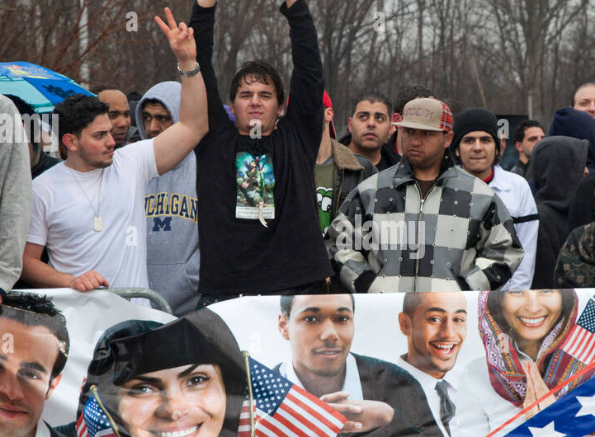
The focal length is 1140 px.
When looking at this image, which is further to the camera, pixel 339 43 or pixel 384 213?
pixel 339 43

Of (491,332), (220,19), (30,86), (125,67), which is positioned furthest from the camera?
(220,19)

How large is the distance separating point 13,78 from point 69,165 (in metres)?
4.22

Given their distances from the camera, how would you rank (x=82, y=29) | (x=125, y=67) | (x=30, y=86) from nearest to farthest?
(x=30, y=86), (x=82, y=29), (x=125, y=67)

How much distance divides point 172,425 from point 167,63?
73.9 feet

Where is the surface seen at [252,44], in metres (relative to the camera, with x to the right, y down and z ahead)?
(-1.22, -4.83, 32.22)

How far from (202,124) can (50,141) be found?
79.2 inches

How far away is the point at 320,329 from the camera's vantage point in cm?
515

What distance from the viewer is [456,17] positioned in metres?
38.9

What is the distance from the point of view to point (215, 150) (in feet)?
19.2

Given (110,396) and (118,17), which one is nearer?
(110,396)

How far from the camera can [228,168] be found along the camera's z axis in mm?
5810

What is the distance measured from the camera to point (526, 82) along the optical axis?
41.1 meters

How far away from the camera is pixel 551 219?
7.33 metres

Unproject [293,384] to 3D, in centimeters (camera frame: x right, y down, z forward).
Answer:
(-2, 74, 509)

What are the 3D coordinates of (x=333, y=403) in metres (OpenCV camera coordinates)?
(0.16, 0.83, 5.06)

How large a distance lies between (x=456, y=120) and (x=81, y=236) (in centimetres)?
280

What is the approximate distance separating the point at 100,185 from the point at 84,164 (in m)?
0.16

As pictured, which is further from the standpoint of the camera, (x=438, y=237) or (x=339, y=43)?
(x=339, y=43)

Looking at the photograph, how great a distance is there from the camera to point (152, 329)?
523 centimetres

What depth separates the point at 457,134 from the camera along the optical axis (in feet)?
24.0

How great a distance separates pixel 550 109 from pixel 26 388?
3943 centimetres

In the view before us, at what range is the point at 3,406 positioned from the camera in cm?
523
